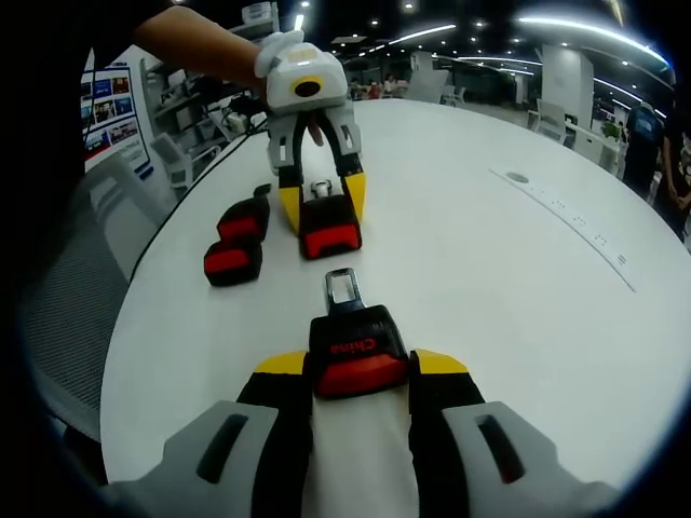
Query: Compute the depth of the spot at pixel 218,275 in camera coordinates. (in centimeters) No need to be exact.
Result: 17 centimetres.
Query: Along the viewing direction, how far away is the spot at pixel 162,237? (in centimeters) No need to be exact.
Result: 28 centimetres.
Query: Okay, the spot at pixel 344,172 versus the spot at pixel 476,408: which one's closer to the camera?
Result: The spot at pixel 476,408.
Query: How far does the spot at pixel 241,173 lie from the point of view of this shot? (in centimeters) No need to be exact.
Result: 45 centimetres.
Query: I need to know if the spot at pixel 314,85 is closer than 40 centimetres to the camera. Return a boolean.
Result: True
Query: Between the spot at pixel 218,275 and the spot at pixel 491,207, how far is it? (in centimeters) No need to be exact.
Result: 30 centimetres.
